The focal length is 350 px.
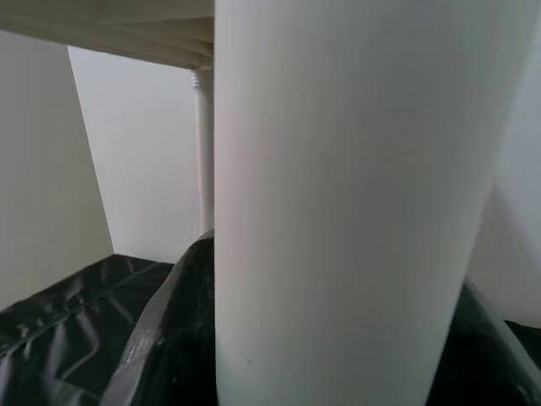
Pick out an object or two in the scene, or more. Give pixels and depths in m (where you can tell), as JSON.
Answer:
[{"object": "leg", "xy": [357, 205], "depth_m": 0.054}, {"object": "threaded joint", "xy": [203, 83]}]

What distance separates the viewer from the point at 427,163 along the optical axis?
0.05m

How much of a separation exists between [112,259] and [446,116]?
1.00 meters

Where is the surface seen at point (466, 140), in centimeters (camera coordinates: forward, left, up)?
(5.3, -3.0, 1.0)

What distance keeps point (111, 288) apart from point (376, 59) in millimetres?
839

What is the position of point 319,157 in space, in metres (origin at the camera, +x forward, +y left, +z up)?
(0.053, -0.007, 0.007)

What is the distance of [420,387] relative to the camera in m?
0.06

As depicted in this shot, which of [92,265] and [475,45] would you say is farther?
[92,265]

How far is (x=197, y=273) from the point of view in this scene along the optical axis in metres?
0.07

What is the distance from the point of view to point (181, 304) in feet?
0.21

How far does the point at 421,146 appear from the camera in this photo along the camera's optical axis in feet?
0.17

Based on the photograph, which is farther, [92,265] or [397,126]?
[92,265]

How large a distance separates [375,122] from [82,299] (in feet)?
2.69

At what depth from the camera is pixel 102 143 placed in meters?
0.81

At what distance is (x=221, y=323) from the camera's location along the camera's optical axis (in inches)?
2.36

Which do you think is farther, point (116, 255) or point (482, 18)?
point (116, 255)

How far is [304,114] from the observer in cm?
5.2
